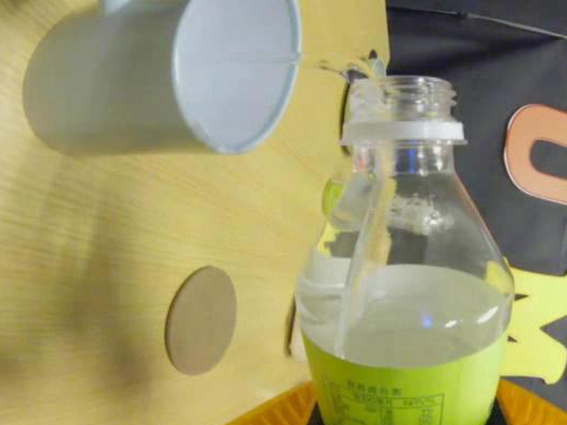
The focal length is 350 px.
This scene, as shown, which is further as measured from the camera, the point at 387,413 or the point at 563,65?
the point at 563,65

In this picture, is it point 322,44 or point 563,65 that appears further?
point 563,65

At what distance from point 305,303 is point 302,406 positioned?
5.8cm

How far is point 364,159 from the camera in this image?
9.5 cm

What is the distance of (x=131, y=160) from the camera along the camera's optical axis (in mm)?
212

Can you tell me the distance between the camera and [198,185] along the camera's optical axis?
28.9cm

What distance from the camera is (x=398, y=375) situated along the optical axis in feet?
0.24

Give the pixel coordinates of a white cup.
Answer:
(144, 77)

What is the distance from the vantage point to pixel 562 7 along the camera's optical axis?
1.890 feet

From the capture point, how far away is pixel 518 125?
0.69m

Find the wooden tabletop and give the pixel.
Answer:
(67, 277)

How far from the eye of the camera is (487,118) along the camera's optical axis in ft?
2.34

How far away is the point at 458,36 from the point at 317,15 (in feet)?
2.04

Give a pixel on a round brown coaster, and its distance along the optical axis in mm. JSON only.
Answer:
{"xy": [201, 320], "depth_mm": 315}

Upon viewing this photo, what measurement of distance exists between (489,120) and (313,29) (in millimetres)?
563

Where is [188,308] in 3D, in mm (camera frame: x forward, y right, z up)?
(293, -90, -92)

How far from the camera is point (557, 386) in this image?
0.55 meters

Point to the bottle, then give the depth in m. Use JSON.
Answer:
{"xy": [403, 320], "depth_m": 0.077}

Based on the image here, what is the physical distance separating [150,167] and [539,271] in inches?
31.69

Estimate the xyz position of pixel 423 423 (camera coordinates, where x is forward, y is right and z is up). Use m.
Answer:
(0.076, 0.034, -0.069)
